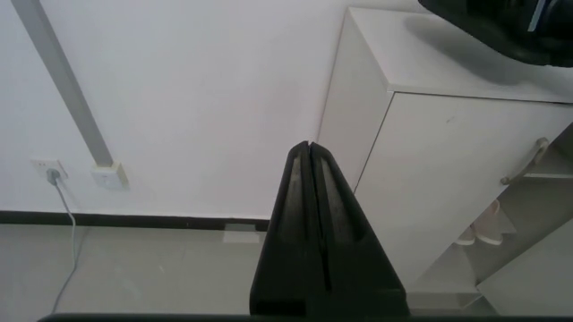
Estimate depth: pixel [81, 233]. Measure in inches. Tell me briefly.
Seen from the camera, pixel [81, 233] lies at a depth of 29.4 inches.
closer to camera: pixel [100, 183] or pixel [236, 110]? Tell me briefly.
Depth-wise, of pixel [100, 183] and pixel [236, 110], the nearer is pixel [236, 110].
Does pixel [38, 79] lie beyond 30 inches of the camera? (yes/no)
No
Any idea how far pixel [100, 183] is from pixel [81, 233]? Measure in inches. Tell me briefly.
Going straight from pixel [100, 183] to pixel [81, 233] covers 8.6 inches.
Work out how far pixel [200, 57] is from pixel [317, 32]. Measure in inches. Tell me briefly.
The direct distance between pixel [200, 57] and pixel [317, 32] works out to 7.3 inches.
